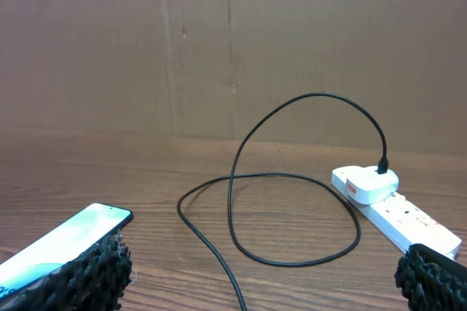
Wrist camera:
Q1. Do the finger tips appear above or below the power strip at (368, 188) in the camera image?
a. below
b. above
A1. a

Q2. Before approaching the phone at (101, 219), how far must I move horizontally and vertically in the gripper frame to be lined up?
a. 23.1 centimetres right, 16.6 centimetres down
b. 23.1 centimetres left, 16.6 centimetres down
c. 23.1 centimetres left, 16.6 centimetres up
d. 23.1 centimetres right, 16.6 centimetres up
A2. b

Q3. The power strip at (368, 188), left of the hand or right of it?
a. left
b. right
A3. b

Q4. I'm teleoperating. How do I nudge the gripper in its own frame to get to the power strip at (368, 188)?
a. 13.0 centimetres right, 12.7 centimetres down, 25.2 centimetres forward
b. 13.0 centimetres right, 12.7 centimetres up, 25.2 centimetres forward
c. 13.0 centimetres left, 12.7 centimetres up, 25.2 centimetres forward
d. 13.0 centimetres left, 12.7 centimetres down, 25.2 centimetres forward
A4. a

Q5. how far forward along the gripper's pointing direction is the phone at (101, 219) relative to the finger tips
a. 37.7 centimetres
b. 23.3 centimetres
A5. b

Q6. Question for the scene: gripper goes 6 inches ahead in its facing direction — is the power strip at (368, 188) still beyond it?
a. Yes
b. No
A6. a

